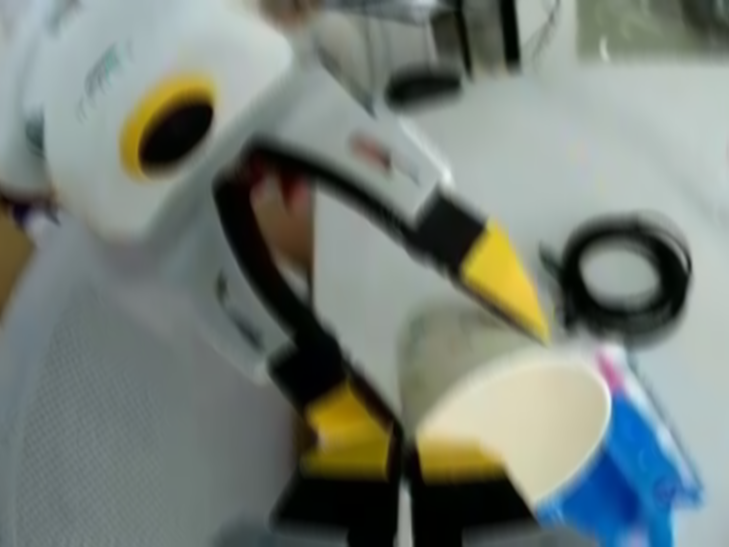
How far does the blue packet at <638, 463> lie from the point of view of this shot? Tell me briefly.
Somewhere near 155 mm.
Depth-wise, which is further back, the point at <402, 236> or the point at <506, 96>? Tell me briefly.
the point at <506, 96>
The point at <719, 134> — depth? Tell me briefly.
About 284 mm.
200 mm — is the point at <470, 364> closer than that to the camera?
yep
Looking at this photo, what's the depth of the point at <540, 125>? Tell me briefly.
Roughly 362 mm.
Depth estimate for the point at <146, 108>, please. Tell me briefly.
65 mm from the camera.
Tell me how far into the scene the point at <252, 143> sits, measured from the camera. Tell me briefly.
Somewhere near 119 mm.
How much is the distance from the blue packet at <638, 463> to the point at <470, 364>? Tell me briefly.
Roughly 155 mm.
